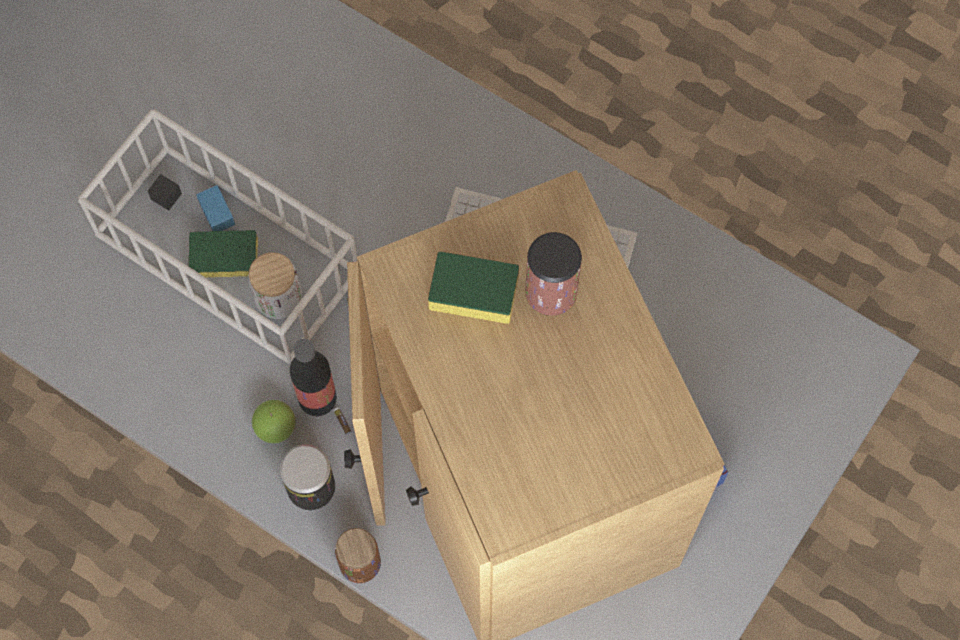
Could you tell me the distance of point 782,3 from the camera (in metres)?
4.035

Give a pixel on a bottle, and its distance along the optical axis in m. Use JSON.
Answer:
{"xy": [312, 379], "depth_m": 2.707}

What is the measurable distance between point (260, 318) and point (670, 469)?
2.525 ft

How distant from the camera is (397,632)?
356.1cm

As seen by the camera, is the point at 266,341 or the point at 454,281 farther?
the point at 266,341

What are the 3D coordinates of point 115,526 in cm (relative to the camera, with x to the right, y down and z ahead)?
(-71.7, 40.6, 363.4)

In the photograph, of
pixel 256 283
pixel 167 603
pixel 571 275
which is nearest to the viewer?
pixel 571 275

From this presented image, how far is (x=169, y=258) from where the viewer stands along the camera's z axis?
278.8 cm

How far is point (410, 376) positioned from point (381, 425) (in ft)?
1.796

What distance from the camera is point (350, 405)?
2.858 meters

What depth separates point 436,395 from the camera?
229.3cm

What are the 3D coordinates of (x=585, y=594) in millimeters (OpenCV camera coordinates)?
(151, 394, 2652)

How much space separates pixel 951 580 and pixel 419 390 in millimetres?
1687

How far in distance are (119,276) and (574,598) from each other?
895 millimetres

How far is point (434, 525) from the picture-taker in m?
2.665

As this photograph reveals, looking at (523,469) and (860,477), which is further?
(860,477)

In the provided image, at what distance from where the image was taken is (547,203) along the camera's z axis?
2.382 metres

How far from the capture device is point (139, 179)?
2.977 metres
